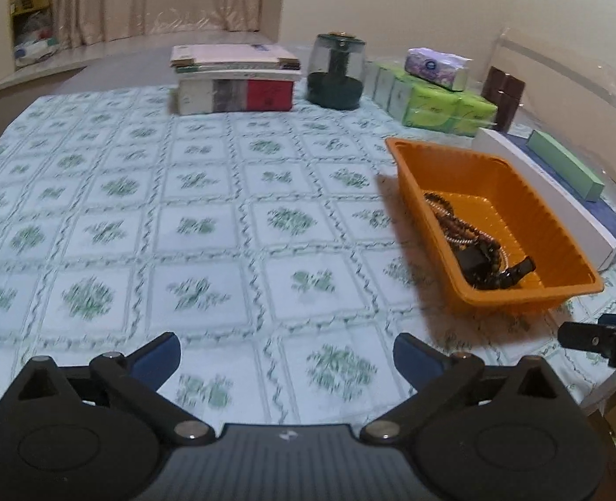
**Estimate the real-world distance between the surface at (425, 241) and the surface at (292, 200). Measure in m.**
0.154 m

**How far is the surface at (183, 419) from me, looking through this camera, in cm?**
6.0 cm

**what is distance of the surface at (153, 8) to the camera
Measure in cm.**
141.1 cm

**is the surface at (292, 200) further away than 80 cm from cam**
No

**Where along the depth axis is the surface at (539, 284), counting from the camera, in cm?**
32.0 cm

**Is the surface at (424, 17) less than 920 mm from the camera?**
No

